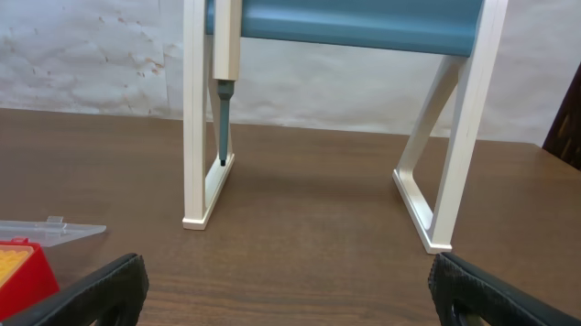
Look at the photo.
- measured distance the spot at pixel (260, 201) to the spot at pixel (528, 252) (inches): 13
- the spot at pixel (41, 151) depth estimate (inches): 19
- farther item, the spot at pixel (528, 252) vs the spot at pixel (402, 15): spot at pixel (528, 252)
- camera depth of the spot at pixel (397, 88) (inches): 24
- estimated 3D distance, the spot at pixel (41, 151) to the spot at pixel (252, 48) (inches): 16
- range to the spot at pixel (260, 201) (inches): 16
